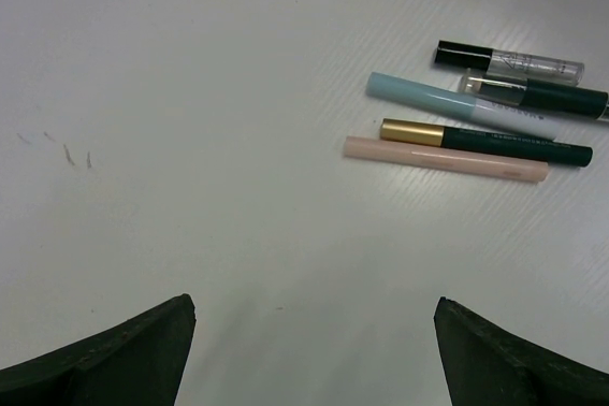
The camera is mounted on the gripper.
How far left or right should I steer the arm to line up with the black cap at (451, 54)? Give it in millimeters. 83 mm to the right or so.
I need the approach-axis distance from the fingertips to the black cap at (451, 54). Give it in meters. Approximately 0.184 m.
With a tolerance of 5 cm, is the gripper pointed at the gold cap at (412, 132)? No
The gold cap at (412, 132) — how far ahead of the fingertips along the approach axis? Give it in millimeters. It's 151 mm.
